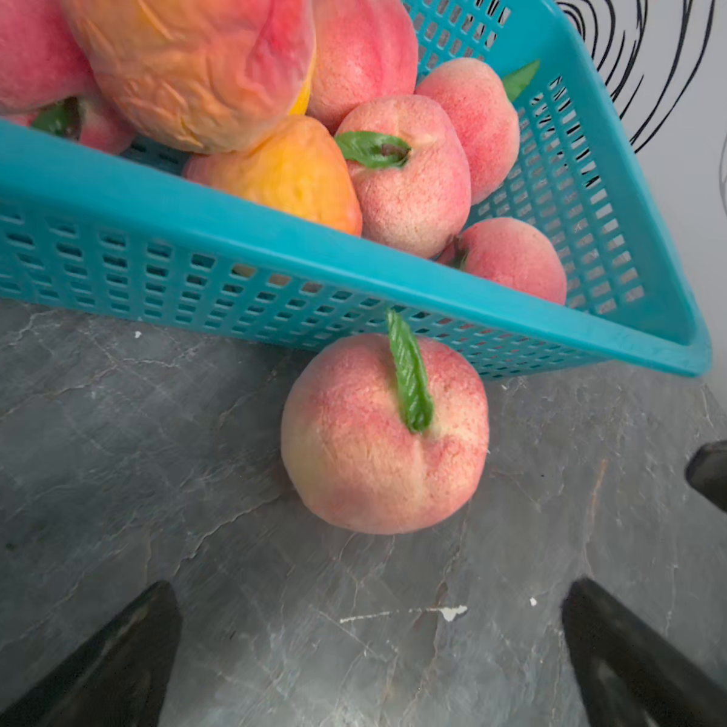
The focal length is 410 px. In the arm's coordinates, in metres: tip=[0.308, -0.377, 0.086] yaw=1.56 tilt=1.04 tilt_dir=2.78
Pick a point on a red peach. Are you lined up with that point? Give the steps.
Red peach: pixel (383, 480)
Spot straight below the gripper: (265, 595)
Gap right in the image ≈ 0.016 m
Gap up in the image ≈ 0.030 m
Image right, in the arm's axes = (cos(yaw), sin(yaw)) = (cos(1.56), sin(1.56)) = (0.011, 1.000)
Image up, in the arm's axes = (-sin(yaw), cos(yaw)) = (-1.000, 0.011)
Move = gap right · image right + gap up · image up = 0.016 · (0.011, 1.000) + 0.030 · (-1.000, 0.011) = (-0.030, 0.016) m
New position = tip + move = (0.308, -0.377) + (-0.030, 0.016) = (0.278, -0.361) m
Distance to move = √((-0.030)² + 0.016²) = 0.034 m
Lined up (within 0.02 m)? 0.034 ≥ 0.02, so no
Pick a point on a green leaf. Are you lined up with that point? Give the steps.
Green leaf: pixel (416, 404)
Spot straight below the gripper: (265, 595)
Gap right in the image ≈ 0.024 m
Gap up in the image ≈ 0.053 m
Image right, in the arm's axes = (cos(yaw), sin(yaw)) = (cos(1.56), sin(1.56)) = (0.011, 1.000)
Image up, in the arm's axes = (-sin(yaw), cos(yaw)) = (-1.000, 0.011)
Move = gap right · image right + gap up · image up = 0.024 · (0.011, 1.000) + 0.053 · (-1.000, 0.011) = (-0.053, 0.025) m
New position = tip + move = (0.308, -0.377) + (-0.053, 0.025) = (0.255, -0.352) m
Distance to move = √((-0.053)² + 0.025²) = 0.059 m
Lined up (within 0.02 m)? 0.059 ≥ 0.02, so no
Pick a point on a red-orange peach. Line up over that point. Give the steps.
Red-orange peach: pixel (368, 41)
Spot straight below the gripper: (265, 595)
Gap right in the image ≈ 0.004 m
Gap up in the image ≈ 0.240 m
Image right, in the arm's axes = (cos(yaw), sin(yaw)) = (cos(1.56), sin(1.56)) = (0.011, 1.000)
Image up, in the arm's axes = (-sin(yaw), cos(yaw)) = (-1.000, 0.011)
Move = gap right · image right + gap up · image up = 0.004 · (0.011, 1.000) + 0.240 · (-1.000, 0.011) = (-0.240, 0.007) m
New position = tip + move = (0.308, -0.377) + (-0.240, 0.007) = (0.068, -0.370) m
Distance to move = √((-0.240)² + 0.007²) = 0.240 m
Lined up already (within 0.02 m)? 0.240 ≥ 0.02, so no
